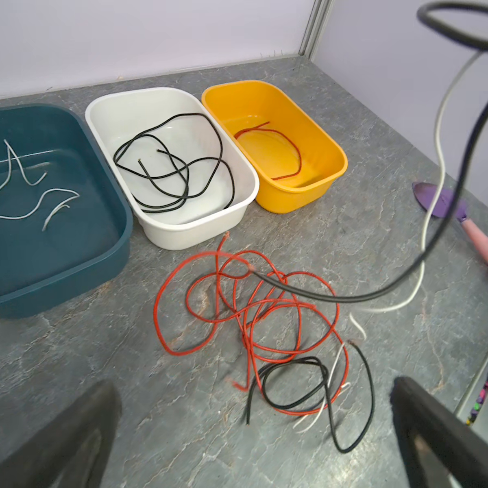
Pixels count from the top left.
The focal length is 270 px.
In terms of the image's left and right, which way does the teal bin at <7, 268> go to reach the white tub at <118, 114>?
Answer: Right.
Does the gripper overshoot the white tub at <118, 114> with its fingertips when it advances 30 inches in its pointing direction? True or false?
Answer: True.
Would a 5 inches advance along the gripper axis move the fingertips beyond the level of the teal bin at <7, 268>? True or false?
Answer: False.
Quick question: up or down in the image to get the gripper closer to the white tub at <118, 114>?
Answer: Up.
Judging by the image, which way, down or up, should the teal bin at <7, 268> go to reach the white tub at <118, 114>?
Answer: Up.
